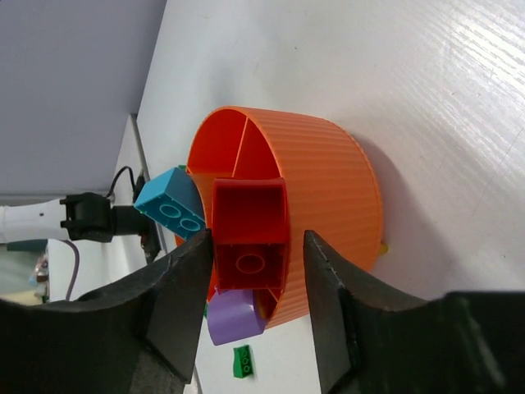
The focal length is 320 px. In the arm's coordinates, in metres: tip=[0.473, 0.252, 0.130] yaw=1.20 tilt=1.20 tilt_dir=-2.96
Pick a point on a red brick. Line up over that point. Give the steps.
Red brick: at (250, 231)
Spot straight below the gripper: (257, 235)
Offset right in the picture ≈ 0.003 m
Offset up in the picture ≈ 0.003 m
Picture right, in the arm's axes = (cos(yaw), sin(yaw)) = (cos(1.20), sin(1.20)) = (0.362, 0.932)
Picture up, in the arm's axes = (-sin(yaw), cos(yaw)) = (-0.932, 0.362)
Move = offset right × picture right + offset up × picture up = 0.003 × (0.362, 0.932) + 0.003 × (-0.932, 0.362) = (-0.002, 0.004) m
New position = tip + move = (0.473, 0.252) + (-0.002, 0.004) = (0.471, 0.256) m
Distance to move = √((-0.002)² + 0.004²) = 0.004 m
Lined up already (within 0.02 m)? 0.004 < 0.02, so yes
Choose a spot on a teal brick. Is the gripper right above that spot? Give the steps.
Teal brick: at (173, 209)
Spot straight below the gripper: (257, 235)
Offset right in the picture ≈ -0.068 m
Offset up in the picture ≈ 0.012 m
Picture right, in the arm's axes = (cos(yaw), sin(yaw)) = (cos(1.20), sin(1.20)) = (0.362, 0.932)
Picture up, in the arm's axes = (-sin(yaw), cos(yaw)) = (-0.932, 0.362)
Move = offset right × picture right + offset up × picture up = -0.068 × (0.362, 0.932) + 0.012 × (-0.932, 0.362) = (-0.036, -0.059) m
New position = tip + move = (0.473, 0.252) + (-0.036, -0.059) = (0.437, 0.193) m
Distance to move = √((-0.036)² + (-0.059)²) = 0.069 m
Lined up (within 0.02 m)? 0.069 ≥ 0.02, so no
